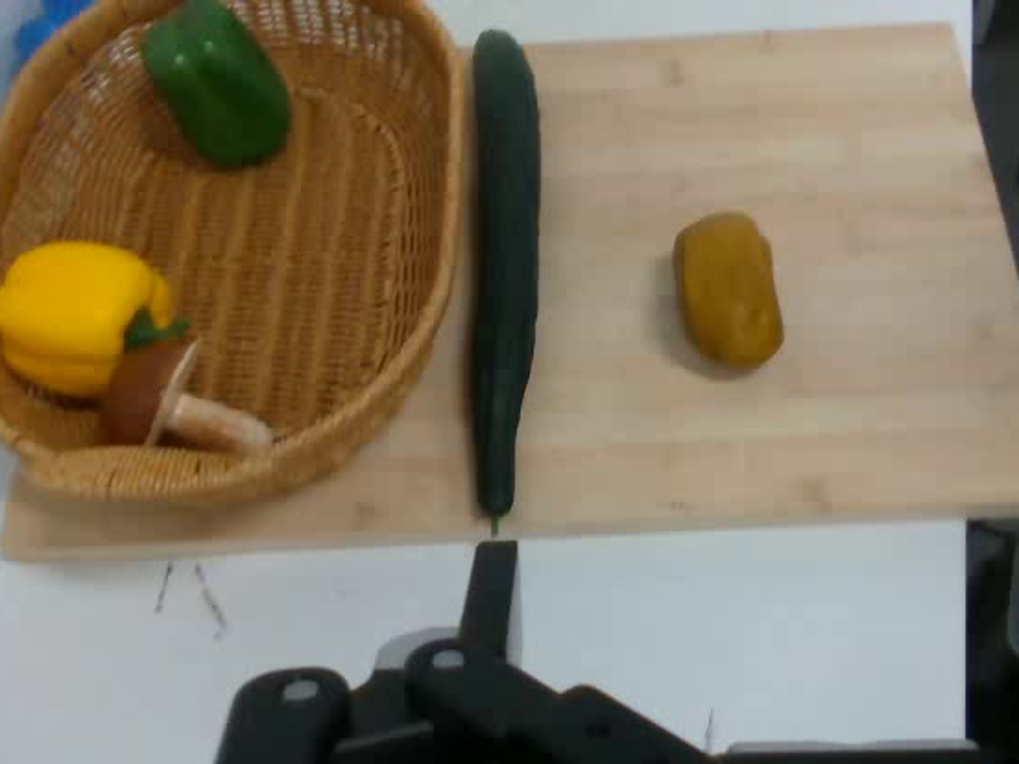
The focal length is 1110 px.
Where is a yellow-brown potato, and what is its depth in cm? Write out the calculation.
Location: (722, 253)
Edges: (715, 214), (740, 365)
Size in pixels = √((740 - 715)² + (365 - 214)²) = 153 px
Physical size ≈ 8.9 cm
Depth = focal length × physical size / size in pixels = 1110 × 8.9 / 153 = 64.6 cm
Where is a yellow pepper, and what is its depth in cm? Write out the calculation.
Location: (74, 303)
Edges: (10, 364), (143, 262)
Size in pixels = √((143 - 10)² + (364 - 262)²) = 168 px
Physical size ≈ 8.5 cm
Depth = focal length × physical size / size in pixels = 1110 × 8.5 / 168 = 56.2 cm
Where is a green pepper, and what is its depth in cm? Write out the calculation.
Location: (218, 82)
Edges: (173, 112), (267, 55)
Size in pixels = √((267 - 173)² + (112 - 55)²) = 110 px
Physical size ≈ 6.8 cm
Depth = focal length × physical size / size in pixels = 1110 × 6.8 / 110 = 68.6 cm
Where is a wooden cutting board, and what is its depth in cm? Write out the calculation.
Location: (899, 405)
Edges: (544, 289), (1012, 268)
Size in pixels = √((1012 - 544)² + (289 - 268)²) = 468 px
Physical size ≈ 27.5 cm
Depth = focal length × physical size / size in pixels = 1110 × 27.5 / 468 = 65.2 cm
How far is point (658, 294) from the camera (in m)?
0.657
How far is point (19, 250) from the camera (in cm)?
63.2
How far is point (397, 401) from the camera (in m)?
0.580
